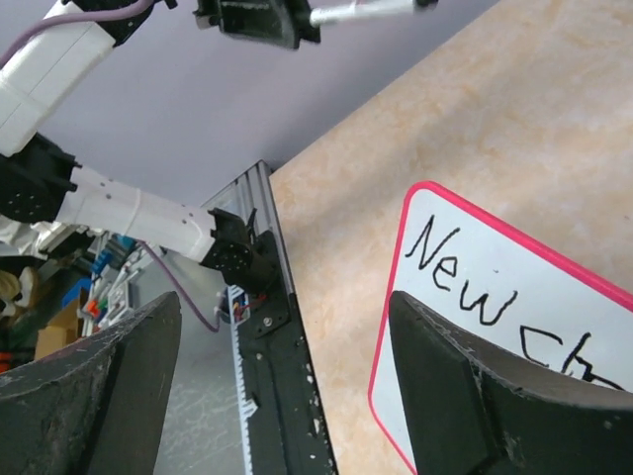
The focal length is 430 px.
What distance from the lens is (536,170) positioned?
532 mm

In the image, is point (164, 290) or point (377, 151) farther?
point (164, 290)

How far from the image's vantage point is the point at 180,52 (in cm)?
71.9

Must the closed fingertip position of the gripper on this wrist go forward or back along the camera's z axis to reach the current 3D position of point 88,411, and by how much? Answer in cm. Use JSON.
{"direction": "back", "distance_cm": 7.2}

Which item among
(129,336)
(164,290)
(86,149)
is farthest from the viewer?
(164,290)

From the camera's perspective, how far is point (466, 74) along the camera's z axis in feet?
2.252

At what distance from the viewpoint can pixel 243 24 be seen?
31.8 cm

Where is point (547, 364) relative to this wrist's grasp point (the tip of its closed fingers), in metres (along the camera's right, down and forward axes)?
(0.148, 0.054, 0.110)

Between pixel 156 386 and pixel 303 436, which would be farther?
pixel 303 436

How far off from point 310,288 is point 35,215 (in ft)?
1.231

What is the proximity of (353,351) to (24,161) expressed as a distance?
444 millimetres

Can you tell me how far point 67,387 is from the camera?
69mm

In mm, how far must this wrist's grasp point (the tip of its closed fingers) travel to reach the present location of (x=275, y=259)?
570

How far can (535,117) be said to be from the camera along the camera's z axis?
57.0cm

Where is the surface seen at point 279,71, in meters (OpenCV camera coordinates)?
(-0.069, -0.305, 0.785)

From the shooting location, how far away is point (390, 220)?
62.9 cm

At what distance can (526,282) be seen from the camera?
262mm

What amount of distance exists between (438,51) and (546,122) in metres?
0.275

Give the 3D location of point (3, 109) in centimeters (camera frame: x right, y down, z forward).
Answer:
(-30.7, -12.6, 40.2)

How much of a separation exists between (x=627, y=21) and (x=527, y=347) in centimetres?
52.5

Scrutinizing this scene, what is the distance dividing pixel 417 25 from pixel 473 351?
2.675 feet

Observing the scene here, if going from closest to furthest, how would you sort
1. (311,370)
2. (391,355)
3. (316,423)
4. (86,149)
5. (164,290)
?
1. (391,355)
2. (316,423)
3. (311,370)
4. (86,149)
5. (164,290)

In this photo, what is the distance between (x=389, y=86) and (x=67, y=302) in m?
2.642

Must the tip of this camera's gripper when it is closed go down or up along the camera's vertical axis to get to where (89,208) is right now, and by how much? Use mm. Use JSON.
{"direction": "up", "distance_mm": 57}

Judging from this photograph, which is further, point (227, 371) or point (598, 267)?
point (227, 371)

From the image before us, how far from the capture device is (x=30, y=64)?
385mm

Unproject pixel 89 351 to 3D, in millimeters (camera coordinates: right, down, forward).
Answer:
(-46, 23, 84)
